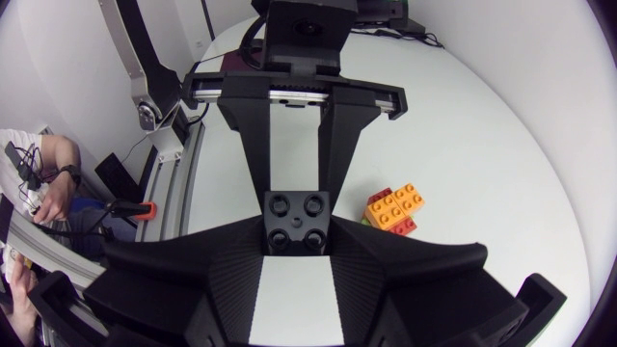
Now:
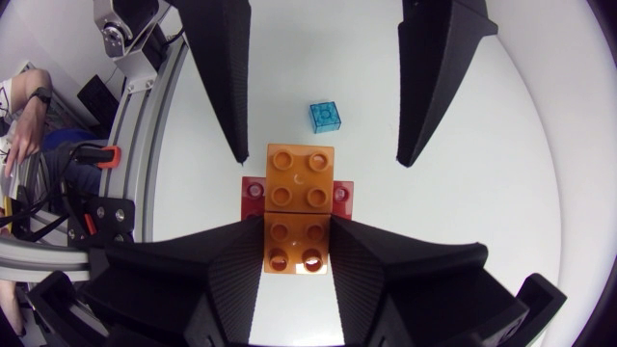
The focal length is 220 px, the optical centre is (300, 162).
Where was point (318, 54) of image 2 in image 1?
[311, 124]
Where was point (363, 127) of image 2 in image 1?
[355, 174]
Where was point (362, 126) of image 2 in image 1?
[354, 173]
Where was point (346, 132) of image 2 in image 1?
hidden
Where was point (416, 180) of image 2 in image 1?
hidden
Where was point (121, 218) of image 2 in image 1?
hidden
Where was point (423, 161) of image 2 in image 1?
hidden
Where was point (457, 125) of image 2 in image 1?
[437, 154]
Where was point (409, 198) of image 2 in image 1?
hidden
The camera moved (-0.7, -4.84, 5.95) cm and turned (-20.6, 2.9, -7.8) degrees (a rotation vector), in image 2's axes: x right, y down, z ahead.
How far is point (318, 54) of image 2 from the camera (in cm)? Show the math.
Match in image 1: (311, 124)
Lens distortion: too large to triangulate
Depth ≈ 31.4 cm
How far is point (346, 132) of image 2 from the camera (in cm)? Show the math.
Match in image 1: hidden, so can't triangulate
Depth ≈ 27.1 cm
